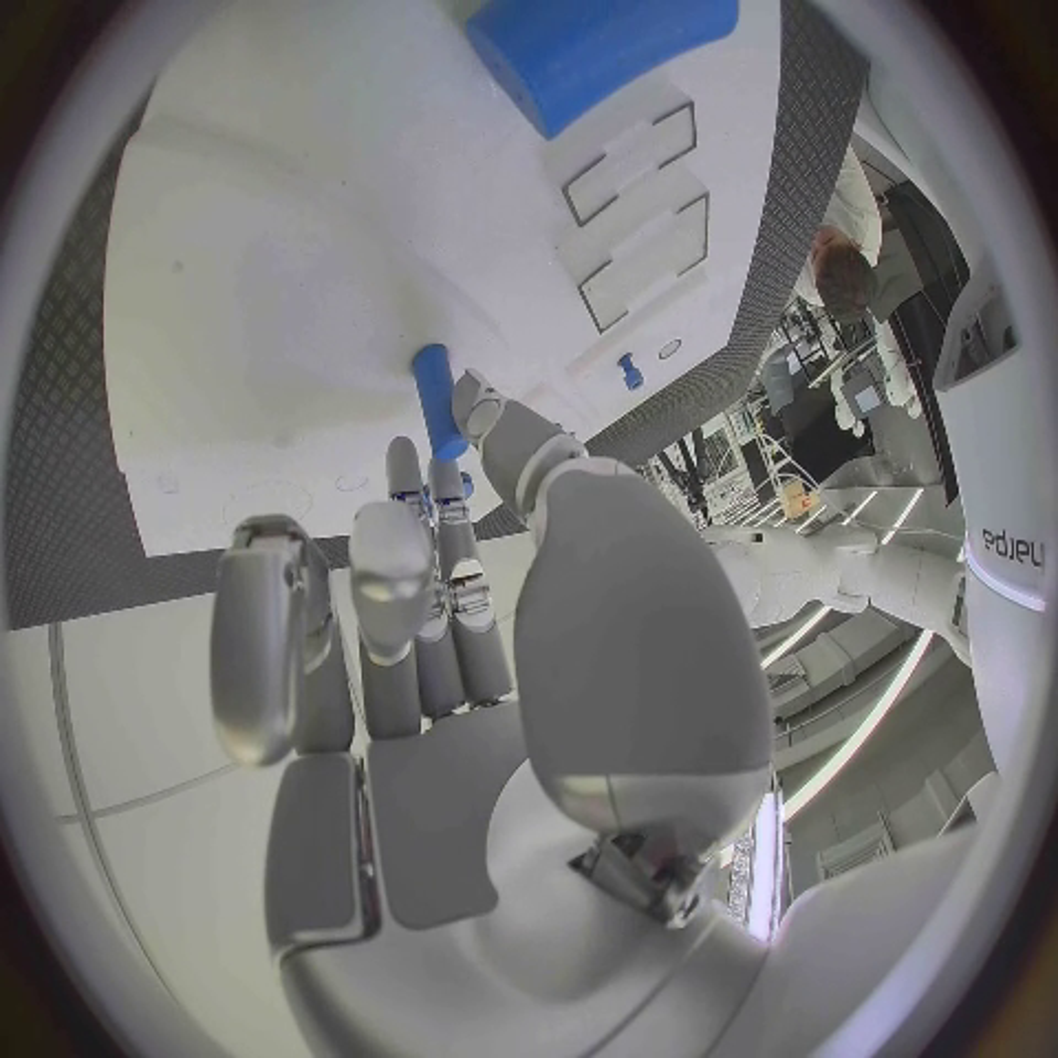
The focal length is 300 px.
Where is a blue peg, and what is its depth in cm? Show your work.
Pixel: (437, 400)
Edges: (427, 347), (450, 459)
Size in the image = sqrt((450 - 427)^2 + (459 - 347)^2) = 114 px
Physical size: about 4.2 cm
Depth = focal length * physical size / size in the image = 300 * 4.2 / 114 = 11.1 cm
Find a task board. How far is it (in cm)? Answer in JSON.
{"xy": [287, 289], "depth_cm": 6.7}
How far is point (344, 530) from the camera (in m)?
0.252
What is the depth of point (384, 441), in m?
0.167
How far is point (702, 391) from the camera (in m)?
0.380
